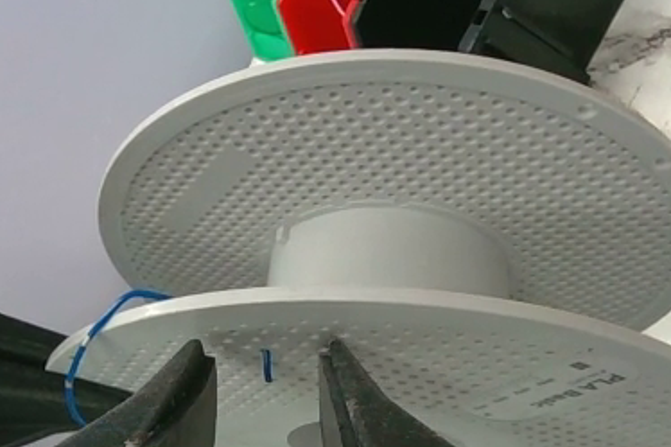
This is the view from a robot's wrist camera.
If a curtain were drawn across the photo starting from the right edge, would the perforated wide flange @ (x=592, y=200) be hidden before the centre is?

yes

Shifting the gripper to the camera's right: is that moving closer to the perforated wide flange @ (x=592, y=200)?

yes

